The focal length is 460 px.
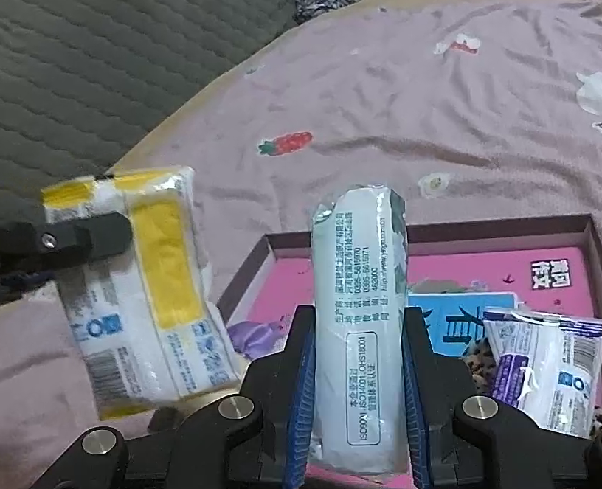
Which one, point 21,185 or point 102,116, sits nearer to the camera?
point 21,185

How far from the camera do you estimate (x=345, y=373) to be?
0.105 metres

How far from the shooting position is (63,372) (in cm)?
41.1

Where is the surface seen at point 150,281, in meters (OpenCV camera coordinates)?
(-0.066, 0.017, 0.193)

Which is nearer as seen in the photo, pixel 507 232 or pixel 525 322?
pixel 525 322

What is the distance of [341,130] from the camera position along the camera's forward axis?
1.939 ft

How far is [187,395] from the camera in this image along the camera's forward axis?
18.8cm

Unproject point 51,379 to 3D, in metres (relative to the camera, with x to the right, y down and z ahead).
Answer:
(-0.255, 0.140, 0.399)

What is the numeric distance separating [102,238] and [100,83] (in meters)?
0.713

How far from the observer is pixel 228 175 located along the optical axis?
1.963 ft

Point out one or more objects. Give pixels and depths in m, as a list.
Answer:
- pale green tissue pack (364, 331): 0.107 m
- open shallow box (600, 257): 0.281 m

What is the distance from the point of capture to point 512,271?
33.7cm

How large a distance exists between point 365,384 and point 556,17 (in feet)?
2.792

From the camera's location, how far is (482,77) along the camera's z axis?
0.571 m

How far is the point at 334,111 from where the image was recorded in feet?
2.091

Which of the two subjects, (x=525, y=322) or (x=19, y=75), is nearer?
(x=525, y=322)

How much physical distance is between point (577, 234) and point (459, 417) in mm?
316

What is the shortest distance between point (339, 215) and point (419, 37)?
75.5 cm
